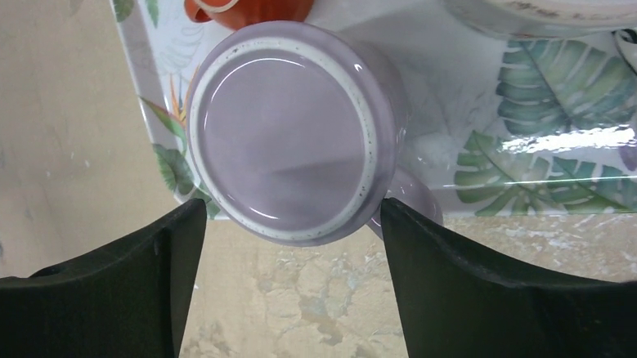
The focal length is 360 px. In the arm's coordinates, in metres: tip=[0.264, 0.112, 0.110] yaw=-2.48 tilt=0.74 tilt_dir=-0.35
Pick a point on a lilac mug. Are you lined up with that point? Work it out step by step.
Lilac mug: pixel (298, 106)
Where the gripper would land if it went straight down: (294, 202)
Offset right in the picture ≈ 0.002 m
Offset up in the picture ≈ 0.039 m
Picture right, in the arm's axes = (cos(yaw), sin(yaw)) = (cos(-2.48), sin(-2.48)) = (-0.789, -0.614)
Picture up, in the arm's axes = (-sin(yaw), cos(yaw)) = (0.614, -0.789)
Move = offset right × picture right + offset up × picture up = 0.002 × (-0.789, -0.614) + 0.039 × (0.614, -0.789) = (0.022, -0.032) m
New position = tip + move = (0.264, 0.112) + (0.022, -0.032) = (0.286, 0.080) m
Distance to move = √(0.022² + (-0.032)²) = 0.039 m
Lined up (within 0.02 m)? 0.039 ≥ 0.02, so no
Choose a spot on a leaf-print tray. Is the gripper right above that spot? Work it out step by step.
Leaf-print tray: pixel (520, 147)
Where the gripper would land if it went straight down: (294, 202)
Offset right in the picture ≈ 0.090 m
Offset up in the picture ≈ 0.013 m
Picture right, in the arm's axes = (cos(yaw), sin(yaw)) = (cos(-2.48), sin(-2.48)) = (-0.789, -0.614)
Picture up, in the arm's axes = (-sin(yaw), cos(yaw)) = (0.614, -0.789)
Move = offset right × picture right + offset up × picture up = 0.090 × (-0.789, -0.614) + 0.013 × (0.614, -0.789) = (-0.063, -0.066) m
New position = tip + move = (0.264, 0.112) + (-0.063, -0.066) = (0.201, 0.046) m
Distance to move = √((-0.063)² + (-0.066)²) = 0.091 m
Lined up (within 0.02 m)? 0.091 ≥ 0.02, so no
